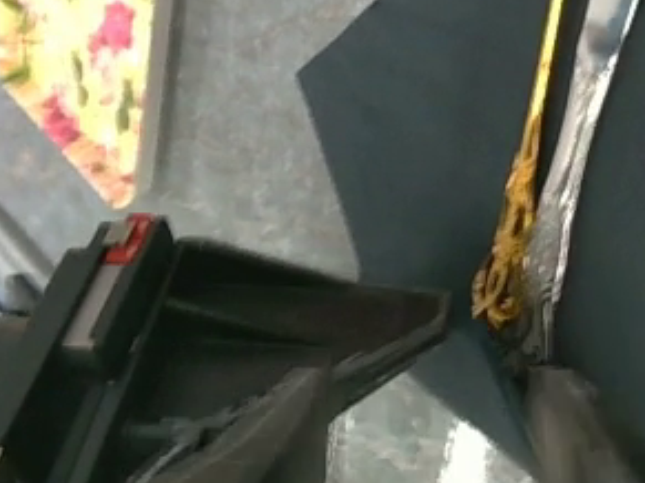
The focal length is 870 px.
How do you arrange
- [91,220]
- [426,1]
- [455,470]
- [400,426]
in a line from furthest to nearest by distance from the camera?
[91,220], [400,426], [455,470], [426,1]

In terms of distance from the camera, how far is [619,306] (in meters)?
0.25

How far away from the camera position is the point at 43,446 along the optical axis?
0.21m

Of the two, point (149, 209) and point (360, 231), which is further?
point (149, 209)

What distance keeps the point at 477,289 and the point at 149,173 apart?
0.25 meters

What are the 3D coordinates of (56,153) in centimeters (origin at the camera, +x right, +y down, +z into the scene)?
(-17.4, -5.8, 60.9)

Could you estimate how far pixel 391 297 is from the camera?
10.21 inches

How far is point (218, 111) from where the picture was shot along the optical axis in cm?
43.0

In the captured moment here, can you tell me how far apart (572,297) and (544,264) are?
1.4 centimetres

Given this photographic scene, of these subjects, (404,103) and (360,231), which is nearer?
(404,103)

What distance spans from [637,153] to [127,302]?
0.482 ft

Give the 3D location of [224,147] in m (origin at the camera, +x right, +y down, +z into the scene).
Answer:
(-0.045, -0.045, 0.429)

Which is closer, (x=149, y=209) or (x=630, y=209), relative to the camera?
(x=630, y=209)

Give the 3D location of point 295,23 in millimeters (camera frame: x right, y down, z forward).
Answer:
(-10, -90, 368)

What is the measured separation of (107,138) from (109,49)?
5.2 centimetres

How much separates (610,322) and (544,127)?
0.211ft

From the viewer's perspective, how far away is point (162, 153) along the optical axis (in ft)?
1.59

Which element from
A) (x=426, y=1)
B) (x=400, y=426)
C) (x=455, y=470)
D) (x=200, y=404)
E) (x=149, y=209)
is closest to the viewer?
(x=200, y=404)

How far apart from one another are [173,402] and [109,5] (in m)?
0.32

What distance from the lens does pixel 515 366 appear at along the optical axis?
290mm

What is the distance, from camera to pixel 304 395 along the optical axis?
0.13 metres

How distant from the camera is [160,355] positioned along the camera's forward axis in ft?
0.81

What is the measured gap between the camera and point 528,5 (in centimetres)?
26.5
